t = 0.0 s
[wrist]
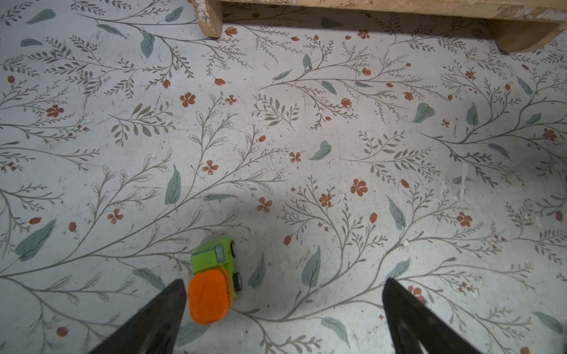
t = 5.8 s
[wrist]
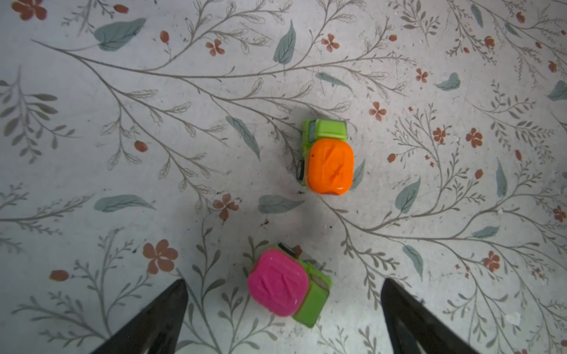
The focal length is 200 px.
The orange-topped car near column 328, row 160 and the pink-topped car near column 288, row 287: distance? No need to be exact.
about 66mm
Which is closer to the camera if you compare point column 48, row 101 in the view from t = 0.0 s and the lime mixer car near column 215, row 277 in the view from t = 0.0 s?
the lime mixer car near column 215, row 277 in the view from t = 0.0 s
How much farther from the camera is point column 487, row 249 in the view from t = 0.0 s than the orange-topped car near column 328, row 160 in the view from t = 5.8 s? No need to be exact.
76mm
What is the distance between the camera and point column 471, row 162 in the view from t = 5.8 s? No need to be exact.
about 168mm
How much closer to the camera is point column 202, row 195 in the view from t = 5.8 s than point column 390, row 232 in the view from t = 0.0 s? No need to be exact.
56mm
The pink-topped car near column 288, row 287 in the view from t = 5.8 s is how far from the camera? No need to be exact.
about 103mm
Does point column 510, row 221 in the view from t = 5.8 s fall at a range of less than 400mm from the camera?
yep
